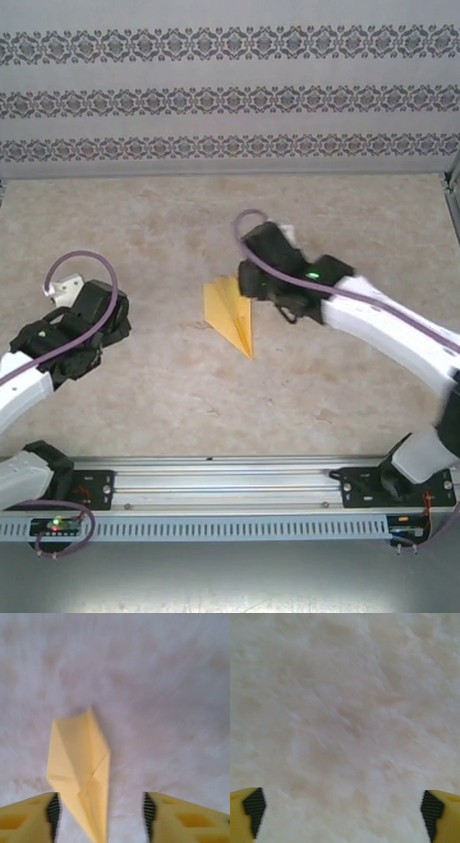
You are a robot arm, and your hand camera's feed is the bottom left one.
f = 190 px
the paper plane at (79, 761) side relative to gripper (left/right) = Left.
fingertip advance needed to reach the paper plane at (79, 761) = 17 cm.
